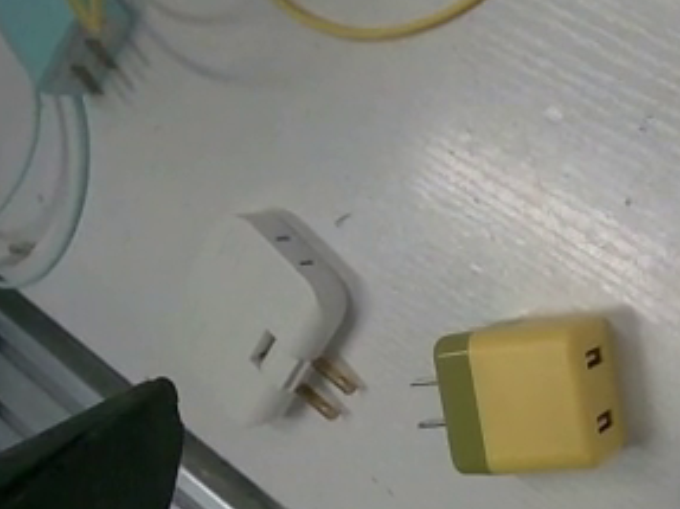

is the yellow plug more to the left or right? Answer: right
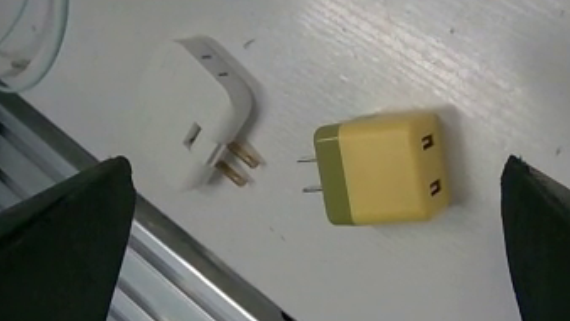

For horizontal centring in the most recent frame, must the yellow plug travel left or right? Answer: left
